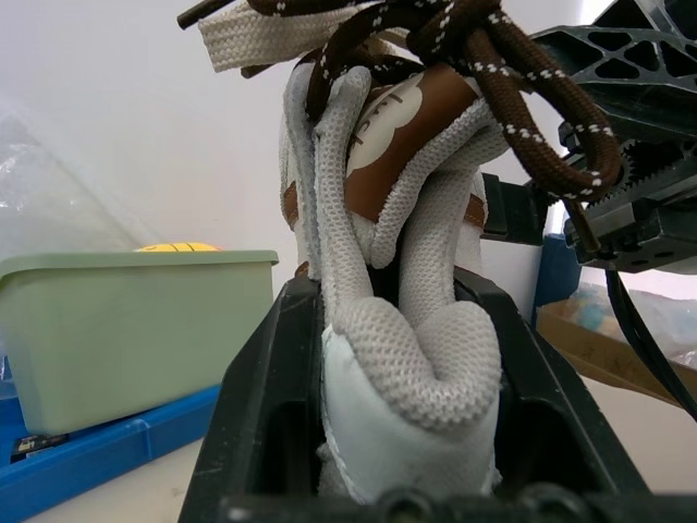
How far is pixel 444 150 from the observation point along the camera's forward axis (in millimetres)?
67

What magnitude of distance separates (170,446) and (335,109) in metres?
0.45

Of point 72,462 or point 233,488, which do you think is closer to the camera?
point 233,488

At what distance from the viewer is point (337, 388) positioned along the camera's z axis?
5.9cm

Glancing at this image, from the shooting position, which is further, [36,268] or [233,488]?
[36,268]

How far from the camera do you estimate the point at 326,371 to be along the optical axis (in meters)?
0.06

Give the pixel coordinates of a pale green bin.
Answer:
(131, 326)

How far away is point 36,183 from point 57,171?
2.7cm

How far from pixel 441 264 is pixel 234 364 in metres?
0.04

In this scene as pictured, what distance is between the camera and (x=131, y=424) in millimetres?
395

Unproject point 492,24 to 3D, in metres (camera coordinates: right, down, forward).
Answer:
(0.022, -0.036, 0.065)

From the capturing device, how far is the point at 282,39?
0.268 ft

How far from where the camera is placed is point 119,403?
0.39m

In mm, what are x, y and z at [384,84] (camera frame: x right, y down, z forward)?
(7, -33, 78)

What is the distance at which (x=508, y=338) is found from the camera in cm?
6.6

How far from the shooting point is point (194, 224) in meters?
0.65

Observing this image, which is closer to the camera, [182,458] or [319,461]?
[319,461]

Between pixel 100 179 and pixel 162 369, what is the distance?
285mm
